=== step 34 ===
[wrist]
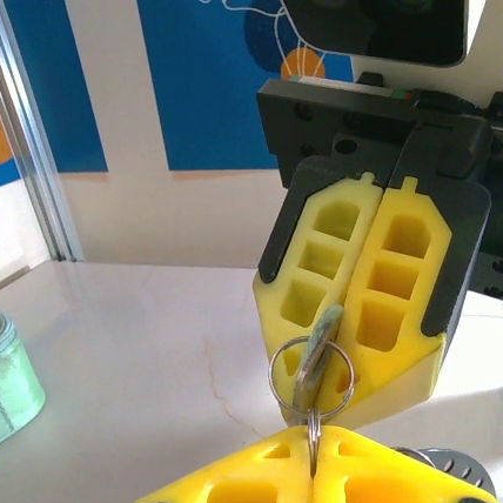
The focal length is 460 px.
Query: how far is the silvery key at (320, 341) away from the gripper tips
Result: Looks like 26 mm.
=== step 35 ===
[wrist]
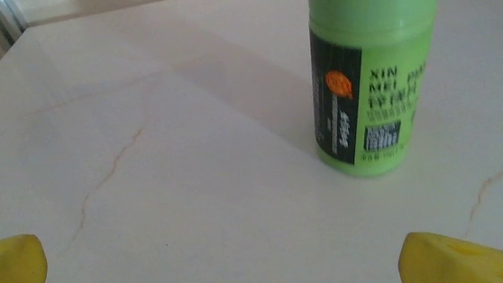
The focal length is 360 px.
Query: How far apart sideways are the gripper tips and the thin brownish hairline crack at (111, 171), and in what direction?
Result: About 72 mm to the left.
